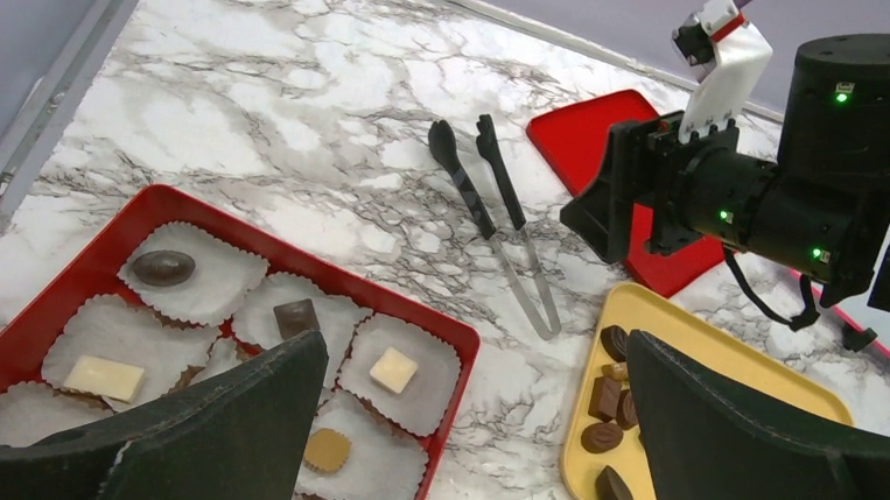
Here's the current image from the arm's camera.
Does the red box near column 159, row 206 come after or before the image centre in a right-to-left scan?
after

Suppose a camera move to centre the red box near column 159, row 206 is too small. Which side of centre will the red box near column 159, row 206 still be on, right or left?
left

